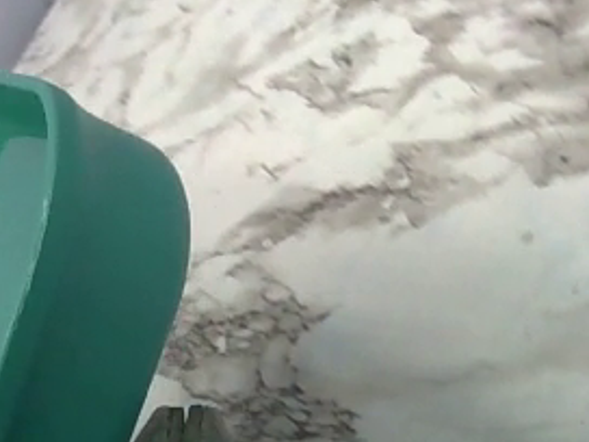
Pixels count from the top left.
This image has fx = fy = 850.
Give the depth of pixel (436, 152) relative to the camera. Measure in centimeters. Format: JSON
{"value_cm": 32.4}
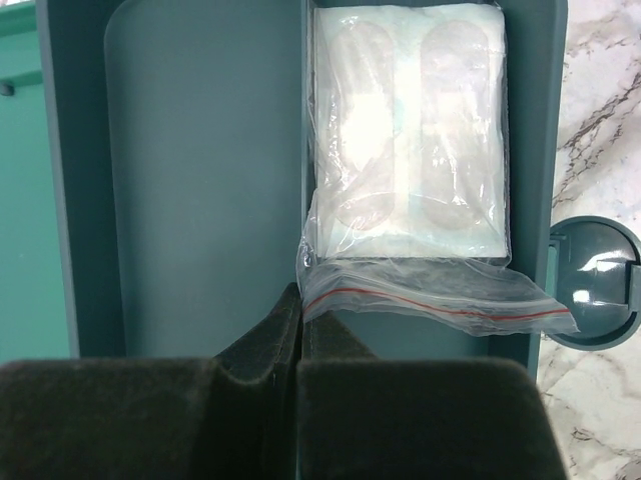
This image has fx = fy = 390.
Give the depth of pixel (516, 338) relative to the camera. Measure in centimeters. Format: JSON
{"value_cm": 14.2}
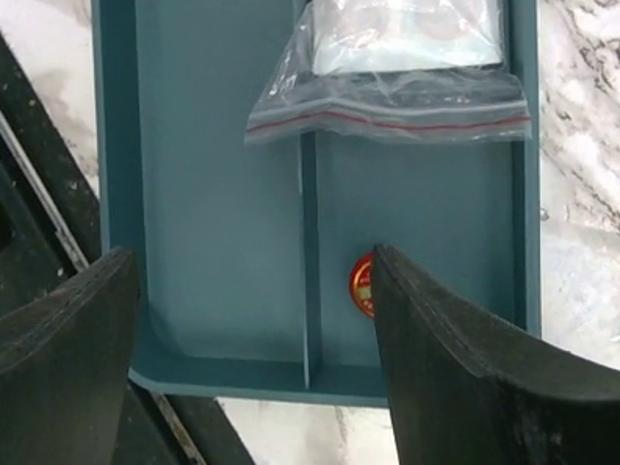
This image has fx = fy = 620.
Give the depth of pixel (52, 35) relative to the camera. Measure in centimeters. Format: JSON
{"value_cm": 25.6}
